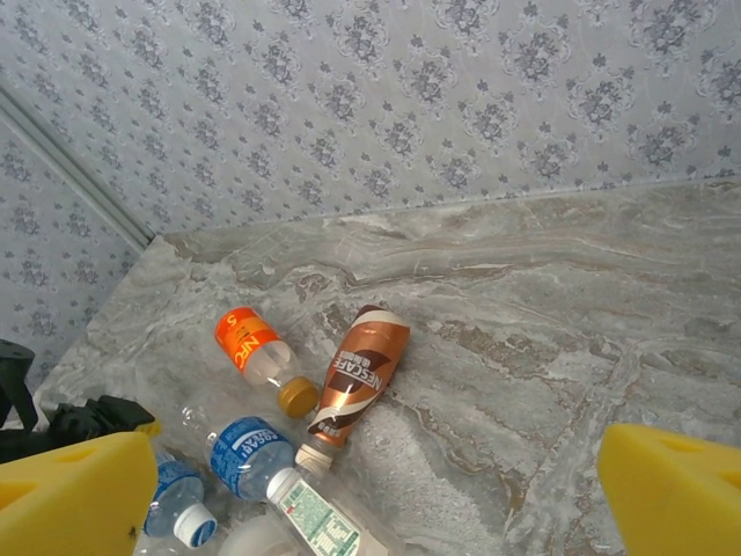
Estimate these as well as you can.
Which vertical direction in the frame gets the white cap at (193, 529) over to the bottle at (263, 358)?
up
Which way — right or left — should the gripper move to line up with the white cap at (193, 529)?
left
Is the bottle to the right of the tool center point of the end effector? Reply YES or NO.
NO
